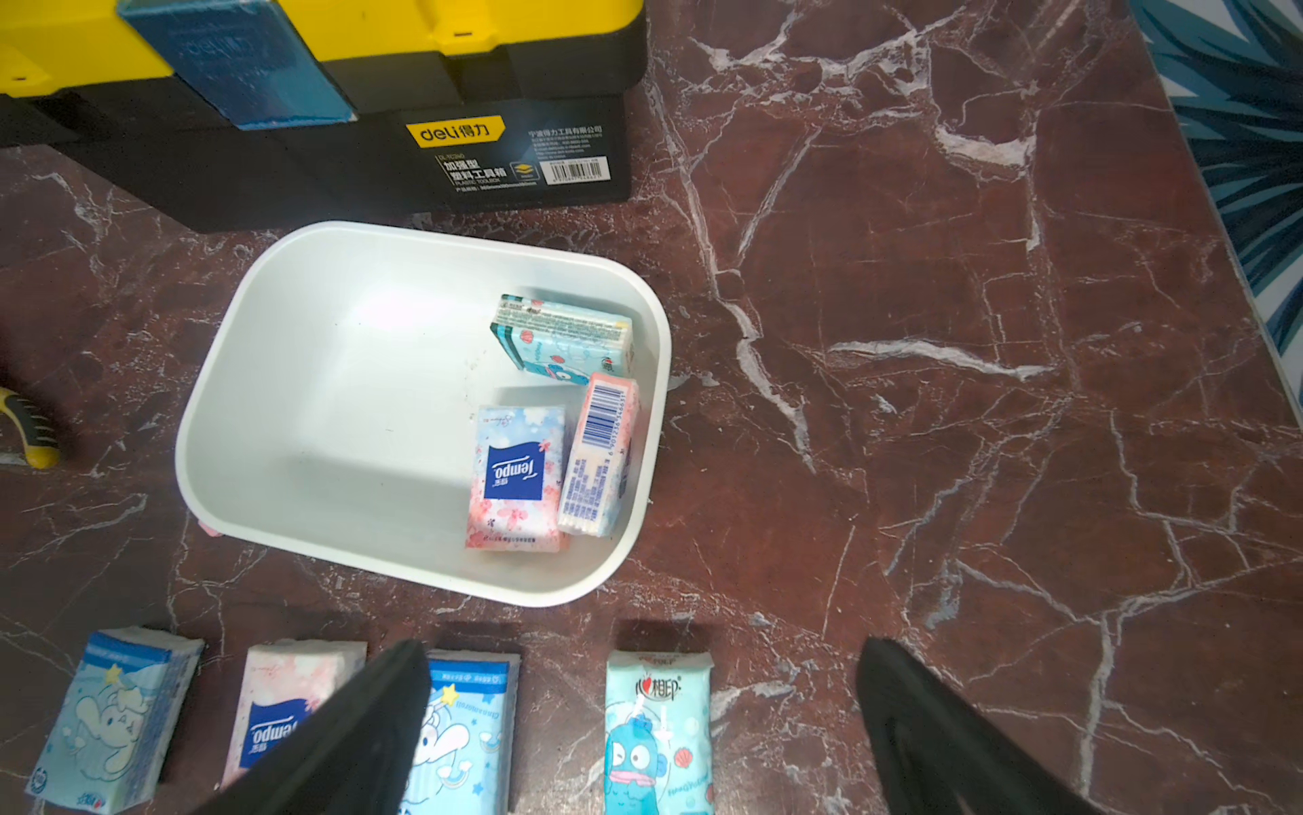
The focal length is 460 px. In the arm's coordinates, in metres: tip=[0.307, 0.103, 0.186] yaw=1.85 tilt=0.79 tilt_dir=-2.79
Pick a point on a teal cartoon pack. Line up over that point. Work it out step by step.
Teal cartoon pack: pixel (102, 756)
Going straight down, the gripper lands at: (662, 602)
Gap right in the picture ≈ -0.288 m
Gap up in the picture ≈ -0.071 m
Picture right, in the arm's axes = (cos(yaw), sin(yaw)) = (cos(1.85), sin(1.85)) = (-0.276, 0.961)
Picture up, in the arm's axes = (-sin(yaw), cos(yaw)) = (-0.961, -0.276)
Move = gap right * picture right + gap up * picture up = -0.288 * (-0.276, 0.961) + (-0.071) * (-0.961, -0.276) = (0.148, -0.257) m
New position = tip + move = (0.307, 0.103) + (0.148, -0.257) = (0.455, -0.154) m
Length of the move = sqrt(0.148^2 + (-0.257)^2) = 0.297 m
Already lined up (within 0.02 m)? 0.297 >= 0.02, so no
